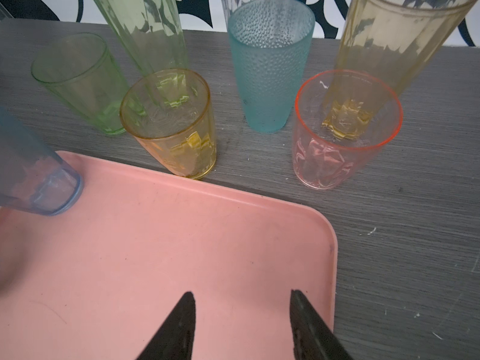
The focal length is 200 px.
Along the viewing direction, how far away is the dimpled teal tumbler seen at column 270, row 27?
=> ~0.211m
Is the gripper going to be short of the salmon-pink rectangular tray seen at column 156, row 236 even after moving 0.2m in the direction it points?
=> No
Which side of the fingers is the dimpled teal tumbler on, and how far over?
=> Right by 0.031m
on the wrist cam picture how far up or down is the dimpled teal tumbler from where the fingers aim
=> Up by 0.129m
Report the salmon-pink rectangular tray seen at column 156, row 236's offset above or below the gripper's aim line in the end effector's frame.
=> Down by 0.062m
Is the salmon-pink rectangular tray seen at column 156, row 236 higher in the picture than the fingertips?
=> Yes
